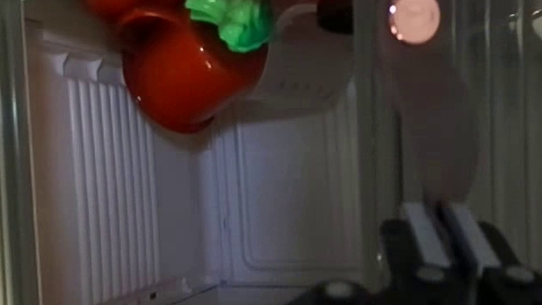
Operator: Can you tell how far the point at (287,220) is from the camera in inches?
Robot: Estimated at 25 inches.
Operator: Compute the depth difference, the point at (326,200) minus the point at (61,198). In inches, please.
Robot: Depth difference is 6 inches.
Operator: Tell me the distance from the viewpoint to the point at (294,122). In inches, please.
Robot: Approximately 24 inches.
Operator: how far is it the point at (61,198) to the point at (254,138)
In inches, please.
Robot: Close to 9 inches.
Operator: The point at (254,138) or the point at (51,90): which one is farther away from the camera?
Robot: The point at (254,138) is the more distant one.
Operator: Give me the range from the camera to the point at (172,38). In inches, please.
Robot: 19 inches.
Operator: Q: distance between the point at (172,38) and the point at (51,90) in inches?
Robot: About 4 inches, straight-line.
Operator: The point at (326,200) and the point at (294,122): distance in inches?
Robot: approx 3 inches
